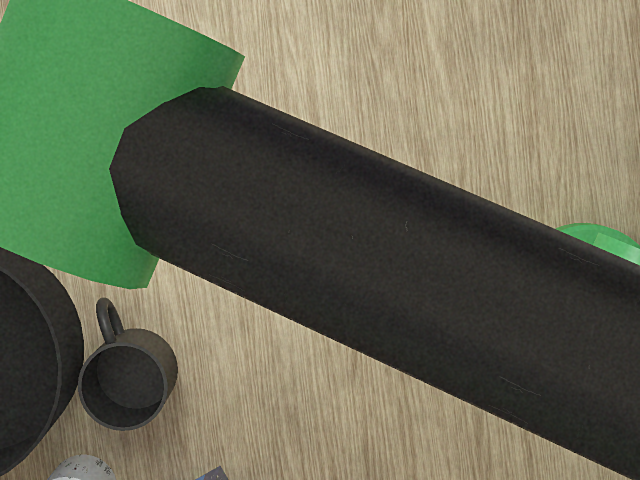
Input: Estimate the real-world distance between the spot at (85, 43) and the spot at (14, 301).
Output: 706 mm
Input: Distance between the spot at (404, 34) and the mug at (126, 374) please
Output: 391 mm
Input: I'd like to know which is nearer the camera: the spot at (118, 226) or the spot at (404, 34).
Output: the spot at (118, 226)
